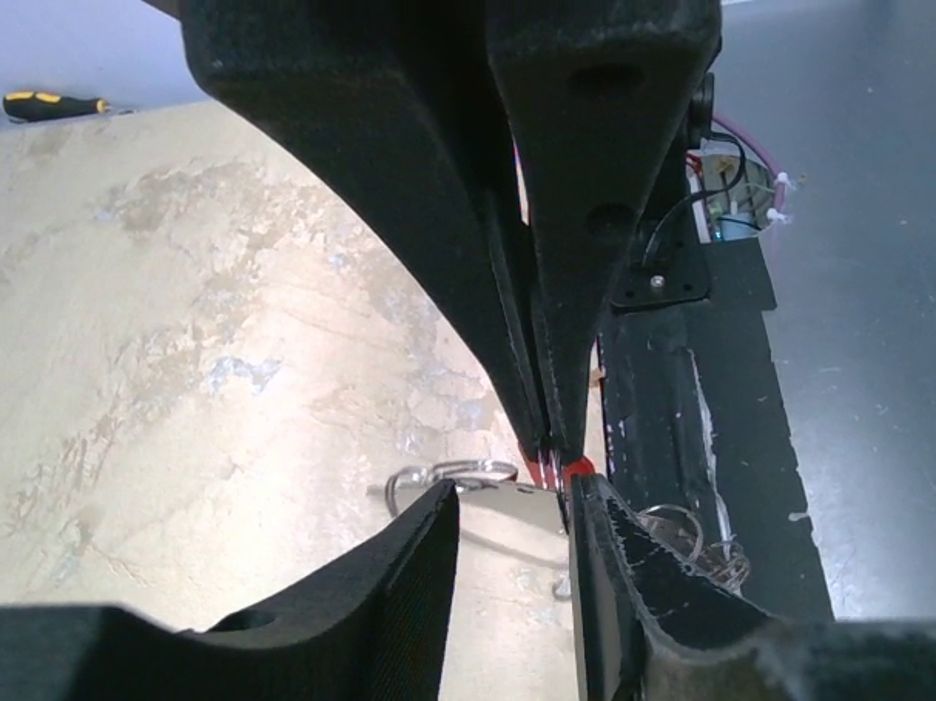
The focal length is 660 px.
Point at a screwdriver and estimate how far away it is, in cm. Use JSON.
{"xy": [31, 107], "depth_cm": 72.8}
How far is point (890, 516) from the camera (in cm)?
36.9
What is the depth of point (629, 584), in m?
0.086
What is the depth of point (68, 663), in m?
0.032
